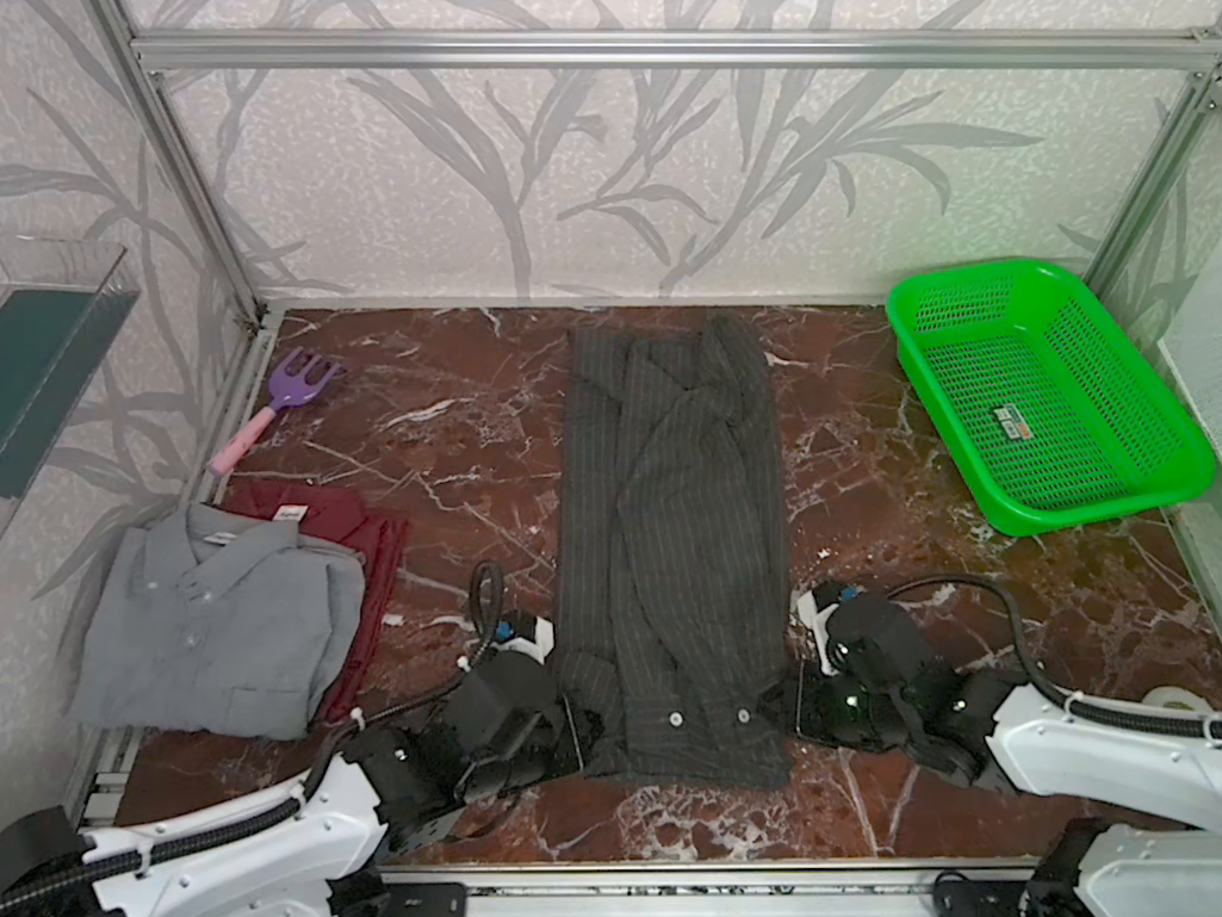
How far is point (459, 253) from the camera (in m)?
1.230
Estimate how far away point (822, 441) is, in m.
1.108
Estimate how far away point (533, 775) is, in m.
0.734
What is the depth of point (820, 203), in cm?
117.1
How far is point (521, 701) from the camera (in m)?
0.649
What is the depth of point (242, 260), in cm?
121.5
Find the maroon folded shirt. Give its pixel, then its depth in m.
(249, 496), 1.025 m
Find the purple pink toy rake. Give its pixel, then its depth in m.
(298, 385), 1.142 m
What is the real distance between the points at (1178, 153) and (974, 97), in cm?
25.6
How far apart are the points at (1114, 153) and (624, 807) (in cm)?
96.6
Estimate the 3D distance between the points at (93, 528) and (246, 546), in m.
0.183
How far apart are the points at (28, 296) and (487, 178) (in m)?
0.527
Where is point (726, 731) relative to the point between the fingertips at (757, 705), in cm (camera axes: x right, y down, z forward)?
-3.1, 2.4, -0.6
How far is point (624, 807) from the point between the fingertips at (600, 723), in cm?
7.8
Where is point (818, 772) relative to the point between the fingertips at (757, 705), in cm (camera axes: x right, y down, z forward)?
5.5, 5.6, -2.3
